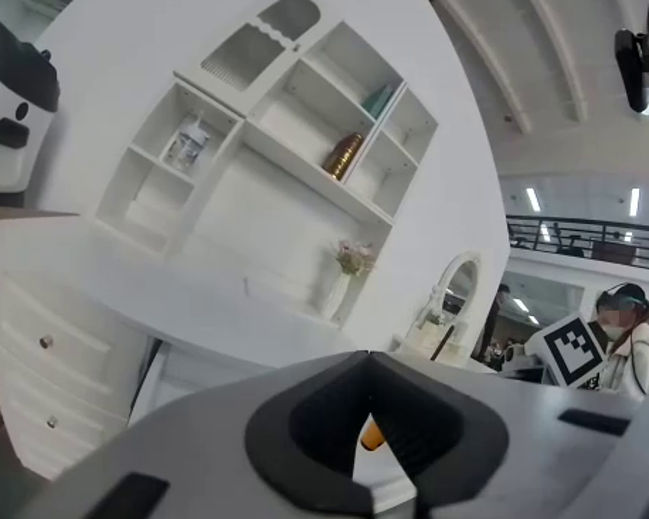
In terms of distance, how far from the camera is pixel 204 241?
2.852 feet

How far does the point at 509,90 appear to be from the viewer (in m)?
3.067

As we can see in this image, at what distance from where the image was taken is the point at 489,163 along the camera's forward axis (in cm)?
154.5

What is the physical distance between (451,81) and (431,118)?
0.853 meters

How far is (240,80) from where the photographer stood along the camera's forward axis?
1.976 feet

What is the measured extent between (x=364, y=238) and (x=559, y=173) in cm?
568.5

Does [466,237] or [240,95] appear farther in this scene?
[466,237]

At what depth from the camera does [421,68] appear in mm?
1055

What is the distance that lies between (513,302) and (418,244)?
17.574 feet

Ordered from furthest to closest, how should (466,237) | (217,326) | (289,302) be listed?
1. (466,237)
2. (289,302)
3. (217,326)

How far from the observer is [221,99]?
22.22 inches

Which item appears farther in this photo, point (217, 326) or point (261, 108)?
point (261, 108)

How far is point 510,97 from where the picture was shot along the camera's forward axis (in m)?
3.136

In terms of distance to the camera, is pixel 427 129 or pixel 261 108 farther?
pixel 427 129

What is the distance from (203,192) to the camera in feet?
2.291

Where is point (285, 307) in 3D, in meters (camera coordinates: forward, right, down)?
(0.851, -0.156, 0.187)

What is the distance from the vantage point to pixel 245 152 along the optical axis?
85.8 cm

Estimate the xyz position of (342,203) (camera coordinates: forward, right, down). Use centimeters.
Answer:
(98.3, 7.9, -26.4)

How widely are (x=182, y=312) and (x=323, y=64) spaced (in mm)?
1211

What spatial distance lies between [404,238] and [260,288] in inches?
34.53

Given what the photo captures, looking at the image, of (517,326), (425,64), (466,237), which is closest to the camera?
(425,64)

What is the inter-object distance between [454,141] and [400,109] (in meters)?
0.674

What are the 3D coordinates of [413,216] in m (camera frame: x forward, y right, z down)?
(1.248, 0.553, -0.274)
